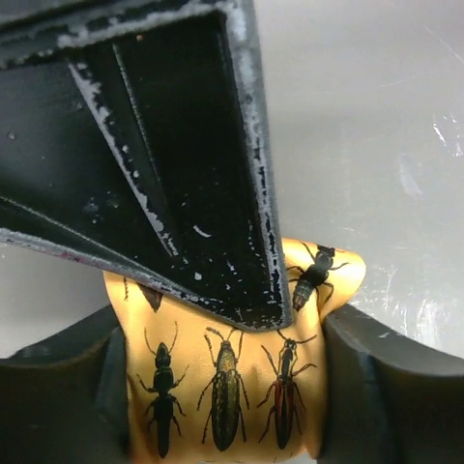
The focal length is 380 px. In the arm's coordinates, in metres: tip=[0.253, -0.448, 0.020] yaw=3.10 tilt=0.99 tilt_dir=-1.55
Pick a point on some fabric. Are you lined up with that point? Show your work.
Fabric: pixel (214, 398)
Going straight down, the gripper lands at: (230, 281)
Error right in the picture: about 0.001 m
Error up in the picture: about -0.030 m
Picture right, in the arm's axes = (cos(yaw), sin(yaw)) = (cos(3.10), sin(3.10)) = (-0.999, 0.042)
Picture up, in the arm's axes = (-sin(yaw), cos(yaw)) = (-0.042, -0.999)
Move = error right * picture right + error up * picture up = 0.001 * (-0.999, 0.042) + (-0.030) * (-0.042, -0.999) = (0.000, 0.030) m
Target = tip + move = (0.253, -0.448) + (0.000, 0.030) = (0.253, -0.418) m
Distance to move = sqrt(0.000^2 + 0.030^2) = 0.030 m
Lined up (within 0.02 m)? 0.030 >= 0.02, so no
